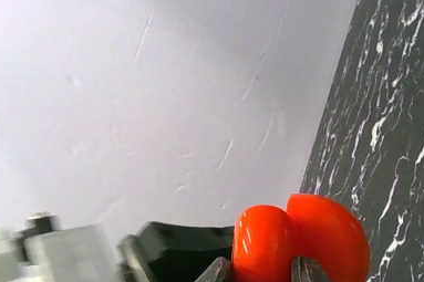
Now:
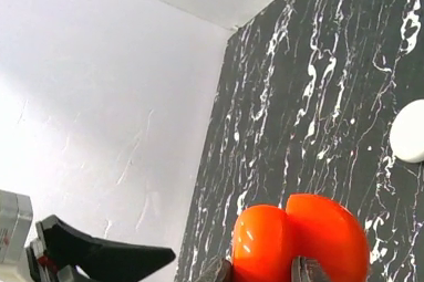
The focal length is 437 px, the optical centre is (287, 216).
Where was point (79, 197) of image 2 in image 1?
[202, 112]
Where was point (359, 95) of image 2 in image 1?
out of view
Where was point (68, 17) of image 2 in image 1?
out of view
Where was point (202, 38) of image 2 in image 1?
out of view
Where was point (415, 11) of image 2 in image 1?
out of view
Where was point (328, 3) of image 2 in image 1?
out of view
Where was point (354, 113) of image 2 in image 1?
out of view
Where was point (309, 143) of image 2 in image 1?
out of view
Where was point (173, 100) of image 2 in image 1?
[308, 2]
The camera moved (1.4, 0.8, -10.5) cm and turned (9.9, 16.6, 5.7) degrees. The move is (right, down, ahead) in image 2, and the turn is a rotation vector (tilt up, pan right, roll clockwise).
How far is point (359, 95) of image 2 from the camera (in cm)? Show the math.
Same point in image 1: out of view, so can't triangulate
Depth ≈ 43.9 cm
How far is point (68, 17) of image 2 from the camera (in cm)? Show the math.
Same point in image 1: out of view, so can't triangulate
Depth ≈ 77.7 cm
